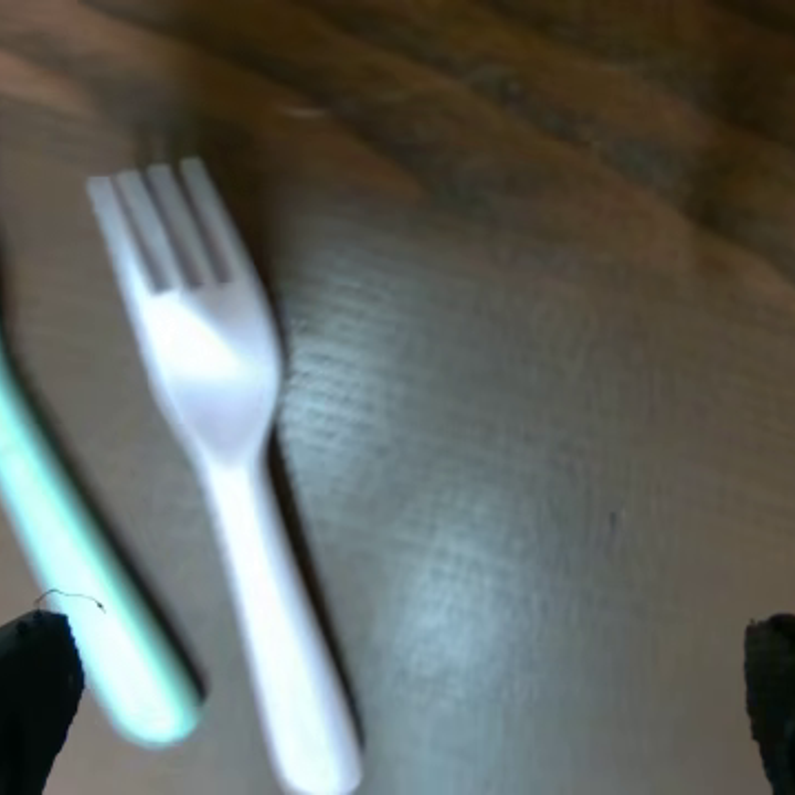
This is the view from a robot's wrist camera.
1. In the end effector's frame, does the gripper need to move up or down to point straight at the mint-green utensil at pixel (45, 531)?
down
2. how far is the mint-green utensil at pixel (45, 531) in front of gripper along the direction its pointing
~5.8 centimeters
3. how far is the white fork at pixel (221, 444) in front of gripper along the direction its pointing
~5.6 centimeters
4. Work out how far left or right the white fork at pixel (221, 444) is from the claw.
3.6 centimeters left
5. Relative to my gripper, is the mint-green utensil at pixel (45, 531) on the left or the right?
left
